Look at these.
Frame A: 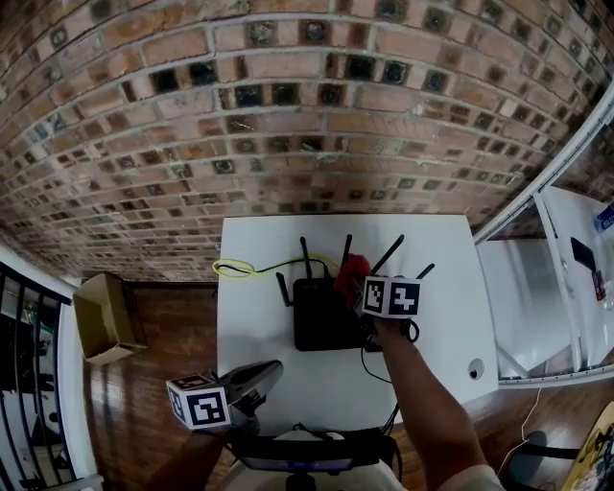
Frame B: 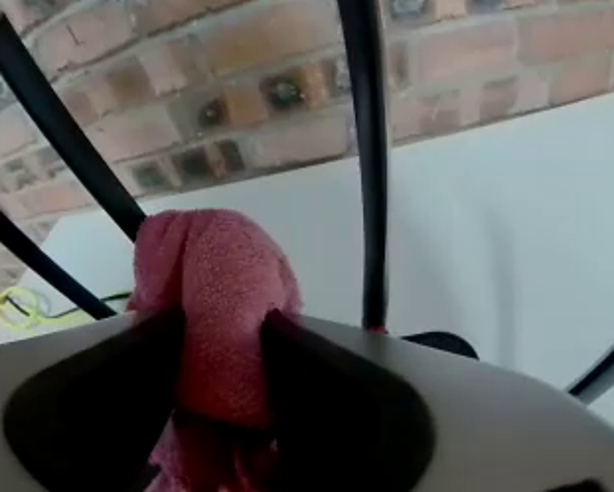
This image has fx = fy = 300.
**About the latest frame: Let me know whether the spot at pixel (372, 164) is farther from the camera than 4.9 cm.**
yes

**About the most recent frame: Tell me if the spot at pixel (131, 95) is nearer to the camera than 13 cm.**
no

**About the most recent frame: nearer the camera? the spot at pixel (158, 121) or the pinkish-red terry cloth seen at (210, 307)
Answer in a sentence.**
From the camera's viewpoint, the closer of the spot at pixel (158, 121) and the pinkish-red terry cloth seen at (210, 307) is the pinkish-red terry cloth seen at (210, 307).

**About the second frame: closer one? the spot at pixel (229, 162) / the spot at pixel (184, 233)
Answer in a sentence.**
Of the spot at pixel (229, 162) and the spot at pixel (184, 233), the lower depth value goes to the spot at pixel (184, 233).

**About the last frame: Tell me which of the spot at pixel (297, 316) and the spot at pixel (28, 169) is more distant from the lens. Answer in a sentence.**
When the spot at pixel (297, 316) and the spot at pixel (28, 169) are compared by camera distance, the farther is the spot at pixel (28, 169).

